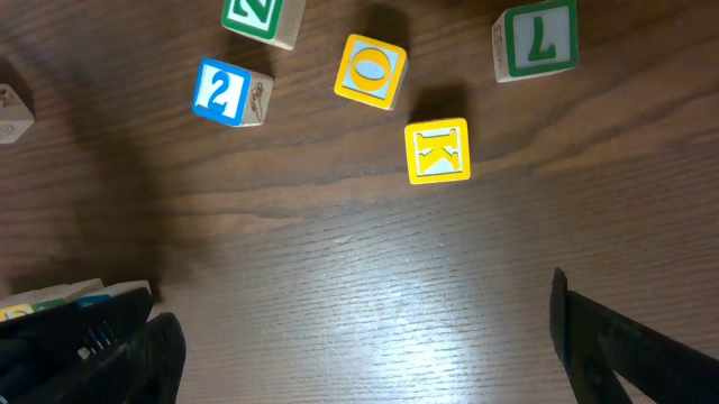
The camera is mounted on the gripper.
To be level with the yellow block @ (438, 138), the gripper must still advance 10.4 cm.
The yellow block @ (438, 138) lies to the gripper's right.
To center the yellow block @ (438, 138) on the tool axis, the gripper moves 4.0 cm to the right and 2.4 cm up.
